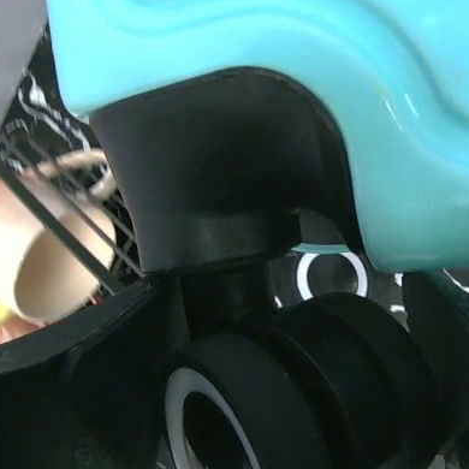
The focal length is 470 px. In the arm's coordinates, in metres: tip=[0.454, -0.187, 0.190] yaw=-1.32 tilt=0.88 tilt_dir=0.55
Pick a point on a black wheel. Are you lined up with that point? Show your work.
Black wheel: at (245, 438)
Where the gripper would land, going straight down: (296, 274)
Error right in the image ~ 0.014 m (as if seen from straight overhead; perspective puts the point's pixel left of the landing spot)
Error up in the image ~ -0.019 m
Image right, in the arm's axes = (cos(yaw), sin(yaw)) = (cos(-1.32), sin(-1.32)) = (0.248, -0.969)
Image up, in the arm's axes = (-sin(yaw), cos(yaw)) = (0.969, 0.248)
Move = error right * image right + error up * image up = 0.014 * (0.248, -0.969) + (-0.019) * (0.969, 0.248) = (-0.015, -0.018) m
Target = tip + move = (0.454, -0.187) + (-0.015, -0.018) = (0.439, -0.205) m
Distance to move = sqrt((-0.015)**2 + (-0.018)**2) = 0.023 m
Lined up (within 0.02 m)? 0.023 >= 0.02, so no
